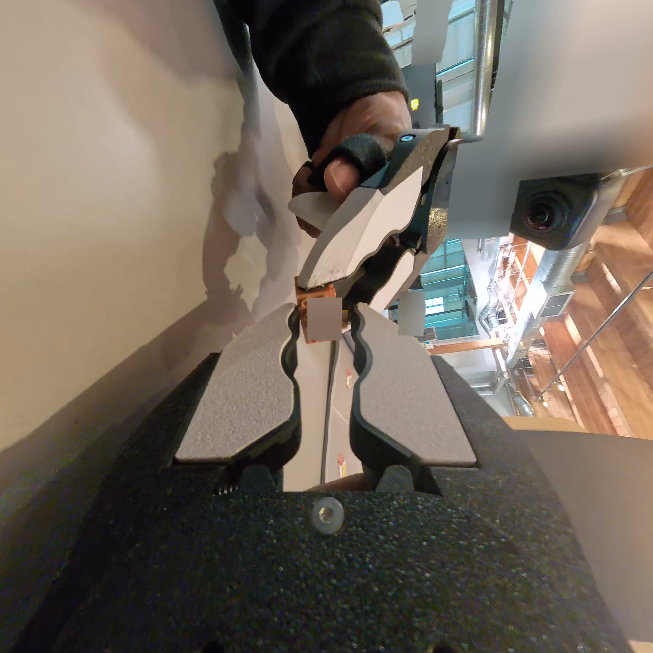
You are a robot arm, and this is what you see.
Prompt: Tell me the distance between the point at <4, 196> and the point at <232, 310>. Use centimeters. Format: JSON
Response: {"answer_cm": 9.2}

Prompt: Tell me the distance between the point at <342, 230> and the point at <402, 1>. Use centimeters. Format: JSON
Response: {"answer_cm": 568.3}

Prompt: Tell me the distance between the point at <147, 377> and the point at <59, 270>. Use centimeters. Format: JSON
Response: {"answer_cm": 4.4}

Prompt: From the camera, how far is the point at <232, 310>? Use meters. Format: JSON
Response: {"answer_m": 0.157}

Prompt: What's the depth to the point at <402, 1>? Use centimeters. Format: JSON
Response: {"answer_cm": 367.5}

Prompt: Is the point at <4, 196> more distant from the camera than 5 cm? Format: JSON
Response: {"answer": true}

